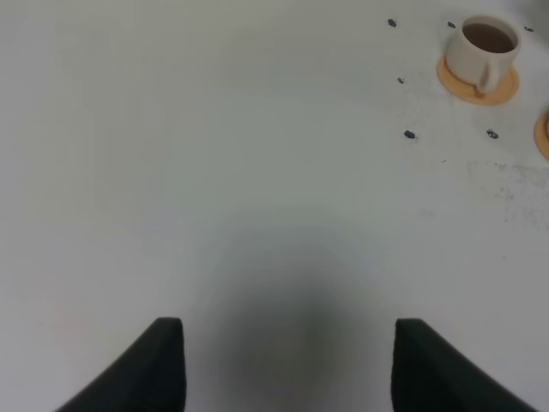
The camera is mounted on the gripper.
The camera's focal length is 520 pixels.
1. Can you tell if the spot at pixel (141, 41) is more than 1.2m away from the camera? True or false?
false
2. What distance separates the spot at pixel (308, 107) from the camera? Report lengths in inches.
18.7in
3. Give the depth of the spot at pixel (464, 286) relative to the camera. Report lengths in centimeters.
37.4cm
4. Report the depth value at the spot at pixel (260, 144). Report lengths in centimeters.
44.5cm
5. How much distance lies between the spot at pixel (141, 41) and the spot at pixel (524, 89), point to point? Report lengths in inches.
14.7in
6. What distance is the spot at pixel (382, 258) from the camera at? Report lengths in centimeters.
38.4cm
